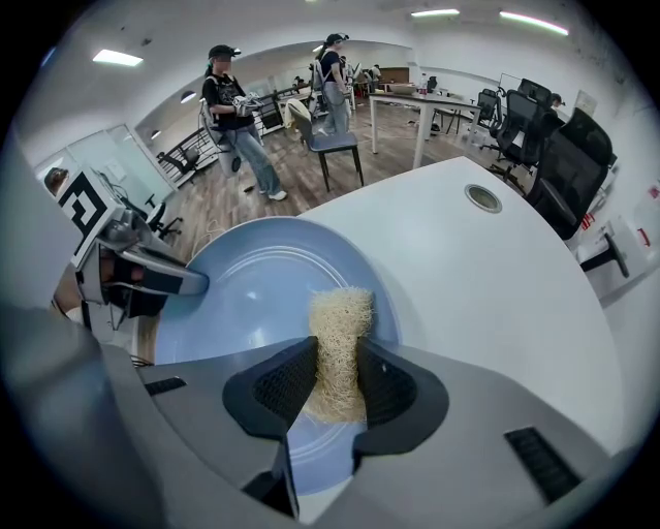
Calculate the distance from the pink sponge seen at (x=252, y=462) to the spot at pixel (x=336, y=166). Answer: I can't spot any pink sponge.
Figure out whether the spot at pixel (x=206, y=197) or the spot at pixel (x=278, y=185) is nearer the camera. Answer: the spot at pixel (x=278, y=185)
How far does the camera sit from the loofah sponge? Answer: ~0.10 m
